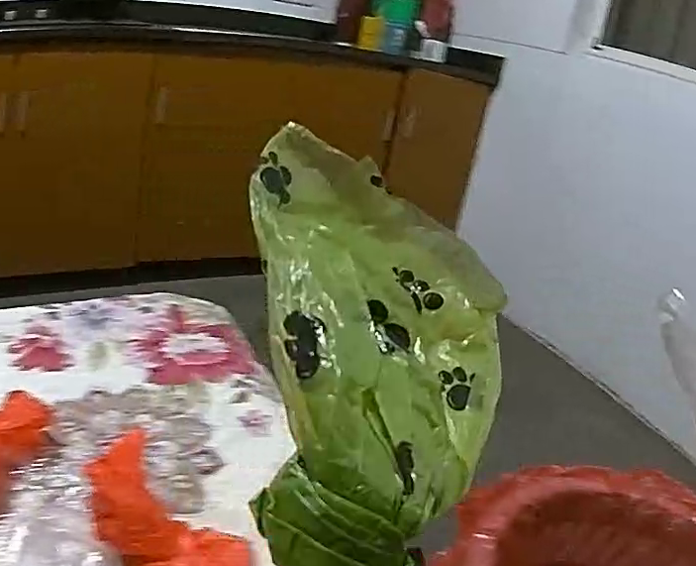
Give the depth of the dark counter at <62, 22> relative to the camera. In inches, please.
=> ~55.3 inches
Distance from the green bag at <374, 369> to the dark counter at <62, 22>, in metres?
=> ~1.675 metres
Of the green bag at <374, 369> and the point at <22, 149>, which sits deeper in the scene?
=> The point at <22, 149>
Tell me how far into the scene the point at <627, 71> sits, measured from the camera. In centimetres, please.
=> ~162.5 centimetres
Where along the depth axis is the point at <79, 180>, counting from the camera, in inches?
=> ~61.1 inches
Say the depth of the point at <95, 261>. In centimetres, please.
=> ~166.8 centimetres
